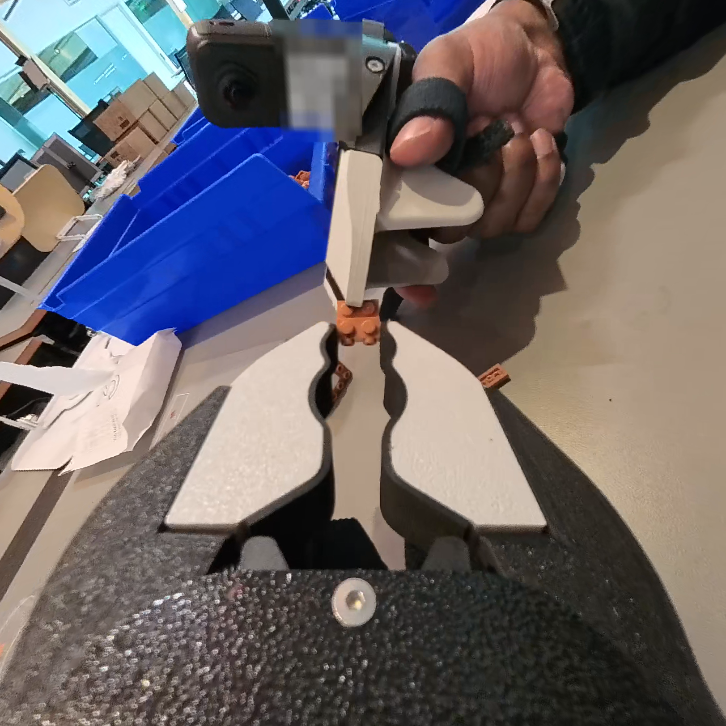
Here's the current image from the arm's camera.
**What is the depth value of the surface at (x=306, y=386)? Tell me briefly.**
Somewhere near 3.7 in.

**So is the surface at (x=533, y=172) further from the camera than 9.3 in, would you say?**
no

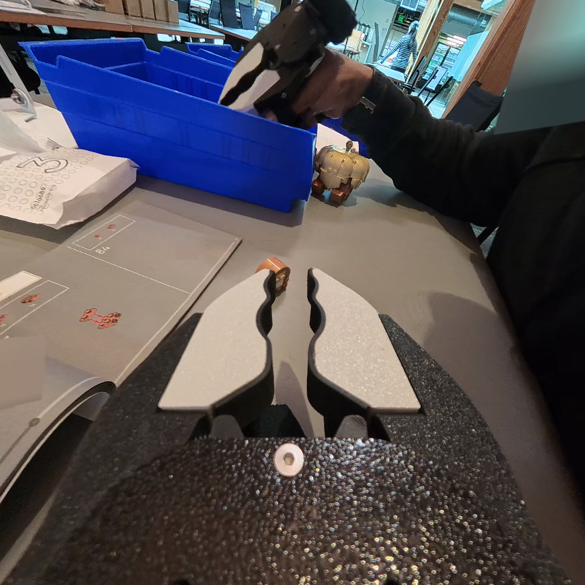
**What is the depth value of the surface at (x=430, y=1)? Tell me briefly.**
Somewhere near 168.2 in.

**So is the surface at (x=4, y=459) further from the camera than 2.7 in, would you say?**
yes

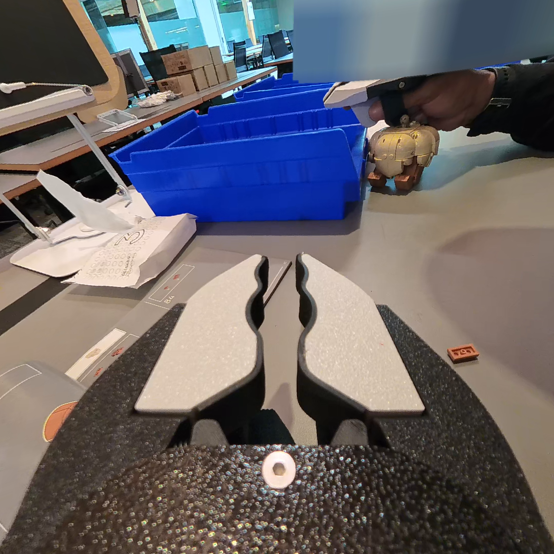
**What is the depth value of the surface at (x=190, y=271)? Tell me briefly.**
Somewhere near 11.9 in.

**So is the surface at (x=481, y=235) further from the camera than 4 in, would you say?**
yes

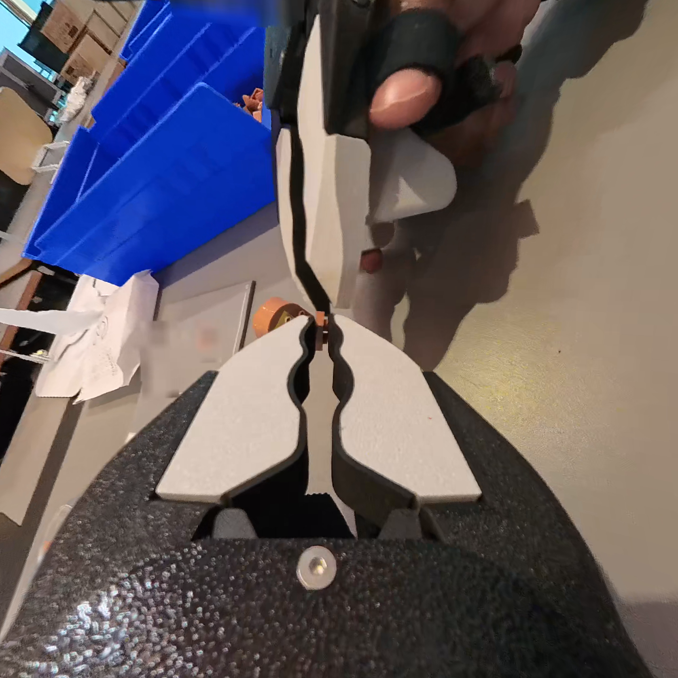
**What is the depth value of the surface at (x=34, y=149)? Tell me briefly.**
Somewhere near 57.4 in.

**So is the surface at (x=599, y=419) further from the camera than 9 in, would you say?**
no

